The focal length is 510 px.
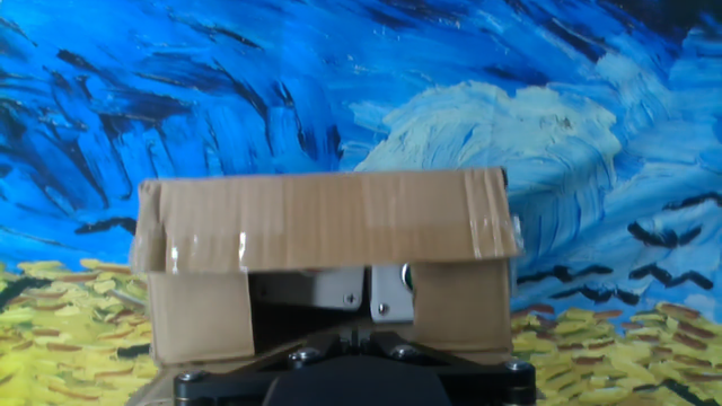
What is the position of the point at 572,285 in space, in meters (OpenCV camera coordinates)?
(0.177, 0.074, 0.435)

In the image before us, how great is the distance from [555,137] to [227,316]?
1.007 feet

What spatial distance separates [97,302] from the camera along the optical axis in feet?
1.413

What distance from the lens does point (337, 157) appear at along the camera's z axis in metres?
0.434

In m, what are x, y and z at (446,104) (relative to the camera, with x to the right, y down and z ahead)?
(0.070, -0.081, 0.436)

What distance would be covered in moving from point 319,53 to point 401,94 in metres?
0.077

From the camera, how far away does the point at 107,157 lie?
431 mm

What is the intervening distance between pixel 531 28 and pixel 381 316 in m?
0.274

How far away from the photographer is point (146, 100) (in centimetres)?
43.2

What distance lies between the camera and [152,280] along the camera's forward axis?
11.30 inches

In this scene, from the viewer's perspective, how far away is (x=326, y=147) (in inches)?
17.08

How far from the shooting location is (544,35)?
43.7cm

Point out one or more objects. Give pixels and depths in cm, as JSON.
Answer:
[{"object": "box", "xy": [322, 220], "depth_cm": 28.5}]

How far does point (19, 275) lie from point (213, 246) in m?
0.253

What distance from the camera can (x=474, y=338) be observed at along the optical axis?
296mm
